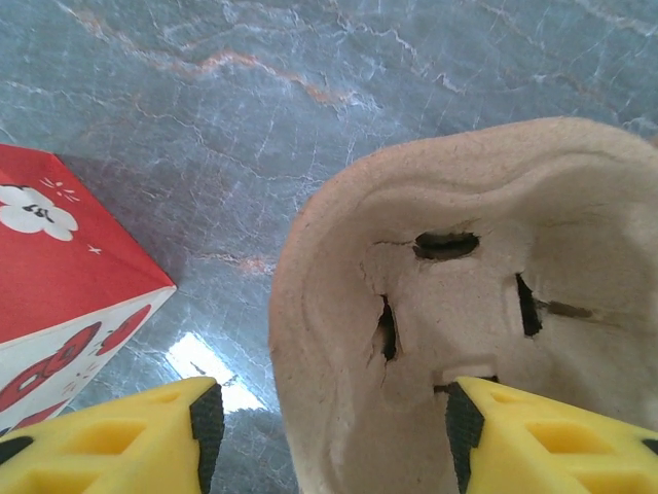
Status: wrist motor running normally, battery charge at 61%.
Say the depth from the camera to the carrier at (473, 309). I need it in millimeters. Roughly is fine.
130 mm.

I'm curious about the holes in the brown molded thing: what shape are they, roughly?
They are narrow, elongated slots.

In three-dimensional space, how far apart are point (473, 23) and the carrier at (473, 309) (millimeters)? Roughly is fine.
151 mm.

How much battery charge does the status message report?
The status message reports a battery charge of 61%.

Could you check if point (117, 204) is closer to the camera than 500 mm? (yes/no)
Yes.

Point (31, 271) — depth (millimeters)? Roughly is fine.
153 mm.

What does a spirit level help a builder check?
A spirit level helps a builder check whether a surface is perfectly horizontal or vertical.

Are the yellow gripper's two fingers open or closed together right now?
The gripper's fingers are open, with a gap between them.

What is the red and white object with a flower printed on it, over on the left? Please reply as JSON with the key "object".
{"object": "box"}

